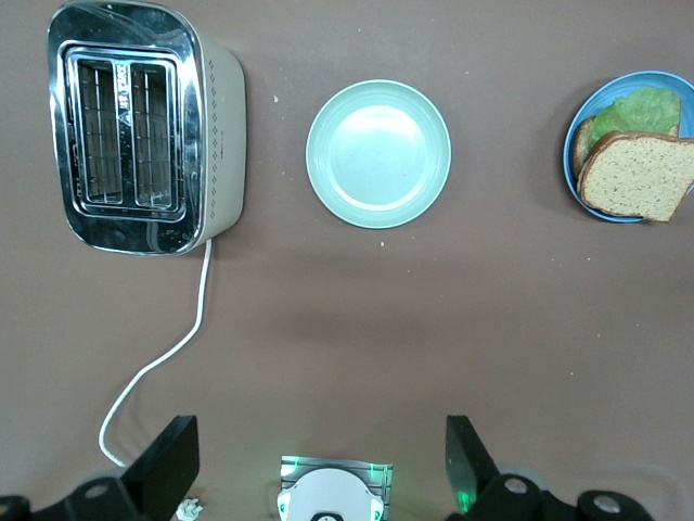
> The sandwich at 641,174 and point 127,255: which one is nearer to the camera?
the sandwich at 641,174
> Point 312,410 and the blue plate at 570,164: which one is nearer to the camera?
the blue plate at 570,164
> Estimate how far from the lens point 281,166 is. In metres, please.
0.604 metres
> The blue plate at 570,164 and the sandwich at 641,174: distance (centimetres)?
8.6 centimetres
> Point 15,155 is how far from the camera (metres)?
0.606 metres
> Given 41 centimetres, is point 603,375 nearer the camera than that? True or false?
false
